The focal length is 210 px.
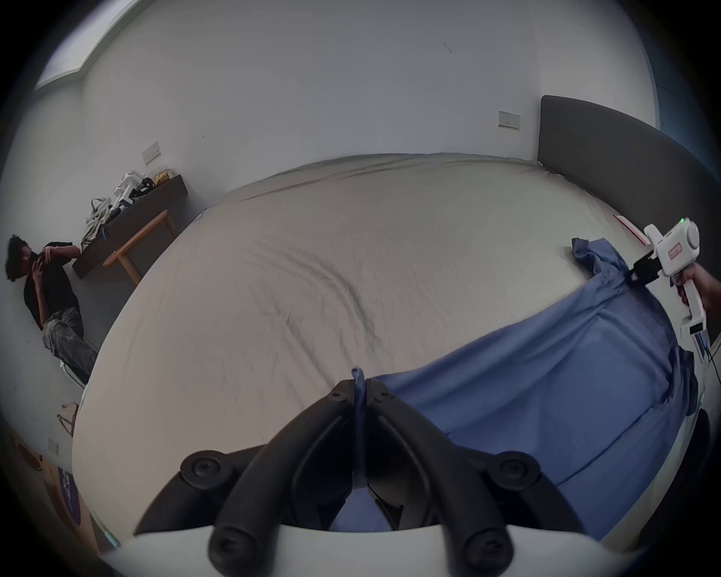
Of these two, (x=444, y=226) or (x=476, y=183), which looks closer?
(x=444, y=226)

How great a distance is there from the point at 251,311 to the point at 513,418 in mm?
356

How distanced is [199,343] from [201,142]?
4.078 feet

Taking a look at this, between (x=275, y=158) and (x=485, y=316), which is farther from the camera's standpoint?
(x=275, y=158)

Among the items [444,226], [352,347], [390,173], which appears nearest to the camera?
[352,347]

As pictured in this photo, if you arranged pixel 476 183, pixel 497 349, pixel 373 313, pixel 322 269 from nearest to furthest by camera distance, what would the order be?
1. pixel 497 349
2. pixel 373 313
3. pixel 322 269
4. pixel 476 183

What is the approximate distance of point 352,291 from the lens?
30.3 cm

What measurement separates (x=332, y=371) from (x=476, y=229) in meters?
0.381

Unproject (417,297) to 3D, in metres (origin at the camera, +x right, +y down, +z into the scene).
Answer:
(0.076, 0.011, 0.279)

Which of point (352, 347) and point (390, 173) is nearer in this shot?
point (352, 347)

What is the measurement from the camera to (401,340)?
0.237 metres

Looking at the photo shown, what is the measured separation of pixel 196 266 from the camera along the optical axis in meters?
0.439

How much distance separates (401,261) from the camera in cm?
33.8

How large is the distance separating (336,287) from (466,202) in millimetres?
419

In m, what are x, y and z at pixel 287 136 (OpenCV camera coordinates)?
(-0.383, -0.792, 0.882)

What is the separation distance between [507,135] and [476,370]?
4.768ft

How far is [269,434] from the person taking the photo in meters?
0.172

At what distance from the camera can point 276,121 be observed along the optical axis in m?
0.812

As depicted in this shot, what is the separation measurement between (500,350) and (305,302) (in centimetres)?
25.5

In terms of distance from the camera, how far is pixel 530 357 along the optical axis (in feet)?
0.569

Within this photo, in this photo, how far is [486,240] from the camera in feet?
1.163

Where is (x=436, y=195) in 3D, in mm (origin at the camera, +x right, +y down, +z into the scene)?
(205, -256, 523)

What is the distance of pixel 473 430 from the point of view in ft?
0.457
